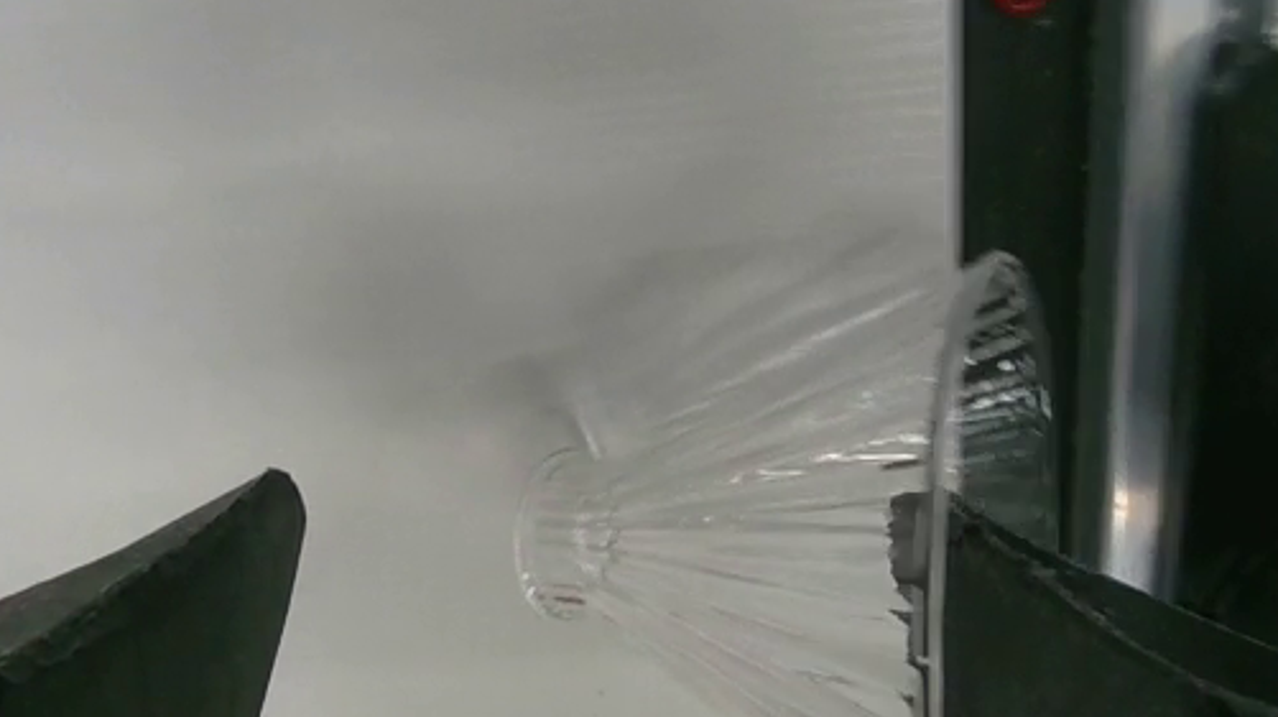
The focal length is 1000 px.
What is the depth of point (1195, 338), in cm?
16.7
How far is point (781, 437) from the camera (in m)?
0.186
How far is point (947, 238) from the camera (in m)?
0.168
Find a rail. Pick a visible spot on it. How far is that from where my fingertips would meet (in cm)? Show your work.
Where the fingertips would meet: pixel (592, 494), depth ≈ 14.9 cm
Rail: pixel (1026, 121), depth ≈ 15.8 cm
Ahead = object depth − fingertip depth = 15.8 − 14.9 = 0.9 cm
Right of the fingertips ≈ 6.9 cm
Down from the fingertips ≈ -5.8 cm
Straight-line distance = √(ahead² + right² + down²) = √(0.9² + 6.9² + (-5.8)²) = 9.1 cm
